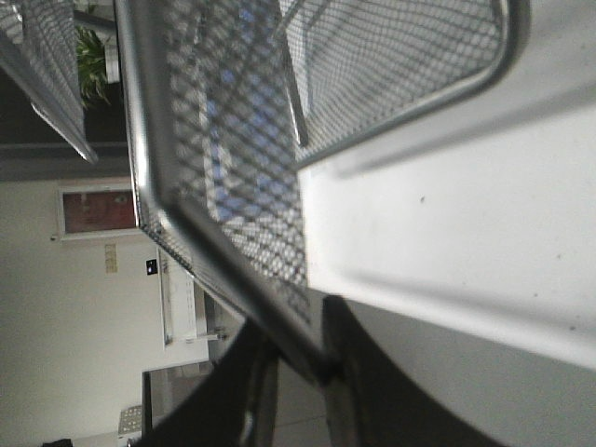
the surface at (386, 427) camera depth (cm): 6.3
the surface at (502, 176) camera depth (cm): 16.1
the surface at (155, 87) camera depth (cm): 6.9
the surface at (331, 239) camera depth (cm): 29.9
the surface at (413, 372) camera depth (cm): 23.0
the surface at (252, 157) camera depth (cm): 10.2
